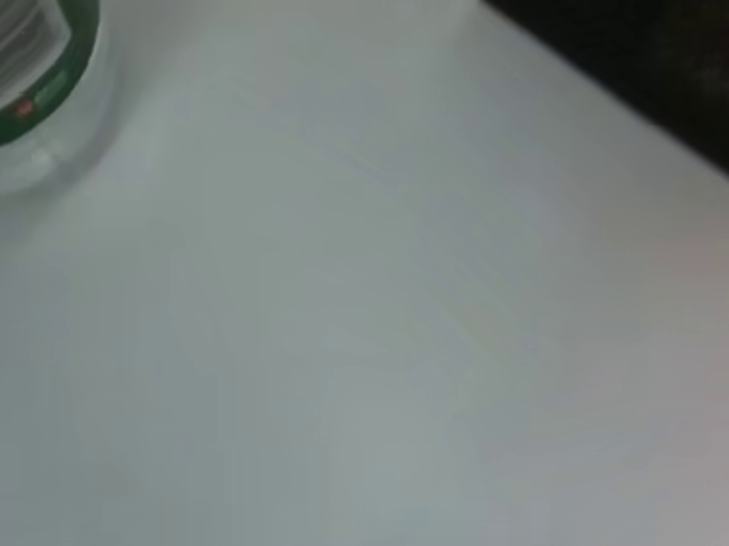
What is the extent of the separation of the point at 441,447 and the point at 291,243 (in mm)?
50

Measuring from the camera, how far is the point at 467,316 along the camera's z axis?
0.231 meters

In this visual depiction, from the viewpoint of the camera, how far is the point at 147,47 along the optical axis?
0.815 ft

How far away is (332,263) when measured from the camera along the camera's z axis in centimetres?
23.4

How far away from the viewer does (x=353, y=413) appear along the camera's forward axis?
22.4 centimetres

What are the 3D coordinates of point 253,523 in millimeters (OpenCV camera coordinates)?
(-20, 46, 216)

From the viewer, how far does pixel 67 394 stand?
0.224m

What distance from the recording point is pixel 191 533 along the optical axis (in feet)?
0.707

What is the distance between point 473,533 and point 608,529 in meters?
0.024

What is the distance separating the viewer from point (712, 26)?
209 millimetres

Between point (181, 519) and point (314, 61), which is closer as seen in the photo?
point (181, 519)

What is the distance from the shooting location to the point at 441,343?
22.9 cm

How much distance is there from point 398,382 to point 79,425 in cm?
6.1

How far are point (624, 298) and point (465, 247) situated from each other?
1.25 inches

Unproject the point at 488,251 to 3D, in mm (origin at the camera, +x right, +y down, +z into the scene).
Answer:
(24, -4, 235)

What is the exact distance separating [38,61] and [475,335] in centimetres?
9.5

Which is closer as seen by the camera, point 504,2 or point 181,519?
point 181,519

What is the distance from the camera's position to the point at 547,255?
0.771 ft

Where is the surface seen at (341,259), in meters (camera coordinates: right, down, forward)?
(-0.004, -0.003, 0.234)

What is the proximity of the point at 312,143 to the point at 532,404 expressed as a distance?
0.068 meters
